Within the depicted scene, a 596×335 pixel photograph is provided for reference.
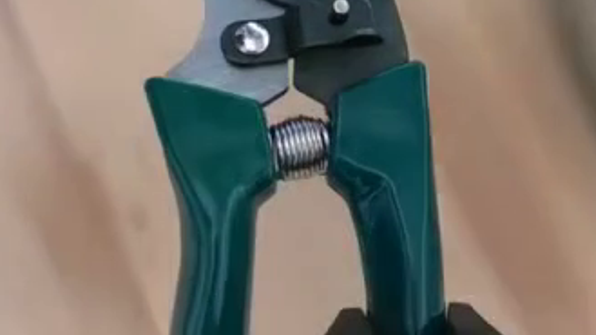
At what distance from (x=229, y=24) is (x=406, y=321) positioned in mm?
61

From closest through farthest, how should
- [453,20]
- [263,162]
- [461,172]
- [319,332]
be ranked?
[263,162]
[319,332]
[461,172]
[453,20]

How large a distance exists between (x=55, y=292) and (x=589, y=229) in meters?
0.18

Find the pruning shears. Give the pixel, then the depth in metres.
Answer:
(290, 142), 0.104 metres

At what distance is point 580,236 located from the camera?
20.2 cm

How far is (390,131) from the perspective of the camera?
10.3 cm

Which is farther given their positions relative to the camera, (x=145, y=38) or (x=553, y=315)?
(x=145, y=38)

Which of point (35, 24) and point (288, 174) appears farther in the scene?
point (35, 24)

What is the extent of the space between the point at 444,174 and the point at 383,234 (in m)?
0.12

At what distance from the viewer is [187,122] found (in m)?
0.10

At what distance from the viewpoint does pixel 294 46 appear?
0.349ft

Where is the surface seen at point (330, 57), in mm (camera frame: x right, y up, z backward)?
(6, 19, -107)

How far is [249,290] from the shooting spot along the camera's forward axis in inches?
3.97

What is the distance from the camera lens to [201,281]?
99mm

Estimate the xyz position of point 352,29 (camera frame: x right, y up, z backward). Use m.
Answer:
(0.010, 0.024, -0.106)

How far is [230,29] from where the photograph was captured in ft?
0.36

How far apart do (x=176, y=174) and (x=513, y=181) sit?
143 mm

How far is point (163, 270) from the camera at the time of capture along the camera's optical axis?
0.619 ft
